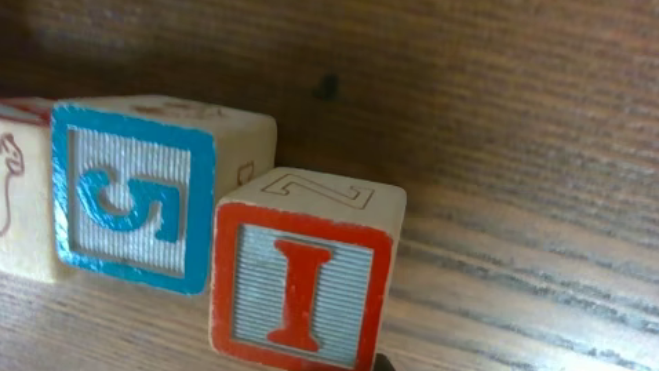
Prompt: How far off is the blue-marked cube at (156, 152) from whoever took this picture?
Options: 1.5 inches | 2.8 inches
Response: 2.8 inches

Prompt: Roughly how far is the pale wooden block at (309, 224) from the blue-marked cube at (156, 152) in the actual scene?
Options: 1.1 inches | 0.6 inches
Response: 1.1 inches

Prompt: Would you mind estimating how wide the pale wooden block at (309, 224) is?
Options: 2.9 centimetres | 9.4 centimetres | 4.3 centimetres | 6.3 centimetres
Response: 2.9 centimetres

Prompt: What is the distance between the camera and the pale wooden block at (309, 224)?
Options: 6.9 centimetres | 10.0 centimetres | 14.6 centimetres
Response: 6.9 centimetres

